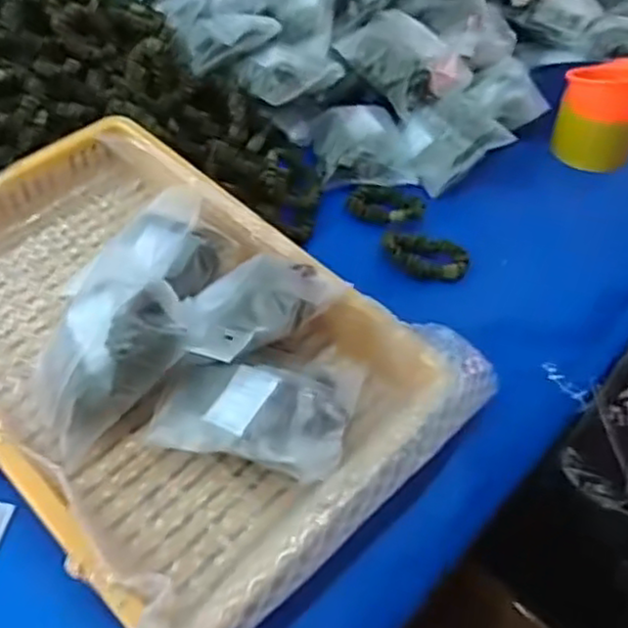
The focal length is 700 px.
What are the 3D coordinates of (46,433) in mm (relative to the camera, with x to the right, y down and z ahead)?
(-181, 80, 480)

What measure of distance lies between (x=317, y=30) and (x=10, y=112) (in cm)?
33.1

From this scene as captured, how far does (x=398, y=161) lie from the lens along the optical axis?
702 millimetres

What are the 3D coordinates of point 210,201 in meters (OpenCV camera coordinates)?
(-0.086, -0.094, 0.574)

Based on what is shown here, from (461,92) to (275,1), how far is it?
0.744 feet

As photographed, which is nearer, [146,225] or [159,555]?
[159,555]

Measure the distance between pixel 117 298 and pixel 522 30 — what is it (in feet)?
2.055

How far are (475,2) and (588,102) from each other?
183mm

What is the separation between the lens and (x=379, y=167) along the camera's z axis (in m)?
0.696

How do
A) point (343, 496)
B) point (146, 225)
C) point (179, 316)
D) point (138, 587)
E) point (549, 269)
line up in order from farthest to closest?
1. point (549, 269)
2. point (146, 225)
3. point (179, 316)
4. point (343, 496)
5. point (138, 587)

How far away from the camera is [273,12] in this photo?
0.752 meters

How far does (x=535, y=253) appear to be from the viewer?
67.3 cm

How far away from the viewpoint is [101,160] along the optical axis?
640 millimetres

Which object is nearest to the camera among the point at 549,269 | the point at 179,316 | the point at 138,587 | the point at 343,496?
the point at 138,587

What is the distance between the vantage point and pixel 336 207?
682 mm

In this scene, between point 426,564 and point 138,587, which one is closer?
point 138,587

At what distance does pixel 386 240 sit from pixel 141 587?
1.173 ft

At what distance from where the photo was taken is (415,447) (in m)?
0.458

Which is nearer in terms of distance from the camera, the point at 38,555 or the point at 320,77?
the point at 38,555

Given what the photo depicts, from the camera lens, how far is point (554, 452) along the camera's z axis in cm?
50.6

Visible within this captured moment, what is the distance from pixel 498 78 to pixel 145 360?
513 millimetres

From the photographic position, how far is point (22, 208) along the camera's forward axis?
596 millimetres

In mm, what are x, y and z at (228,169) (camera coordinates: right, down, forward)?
(-81, -138, 657)
